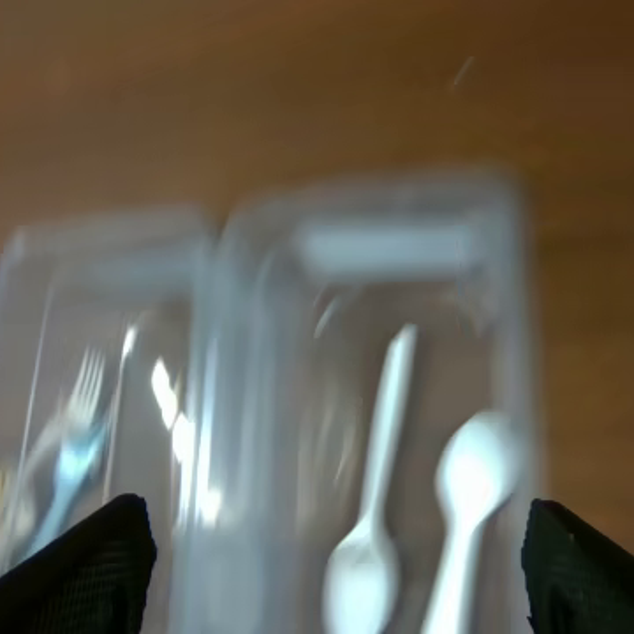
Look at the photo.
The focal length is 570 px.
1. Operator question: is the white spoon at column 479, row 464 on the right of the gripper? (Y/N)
Y
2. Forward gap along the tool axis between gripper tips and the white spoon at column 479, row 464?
Close to 0.150 m.
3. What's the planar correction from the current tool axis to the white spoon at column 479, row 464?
Shift 0.068 m to the right and 0.109 m down.
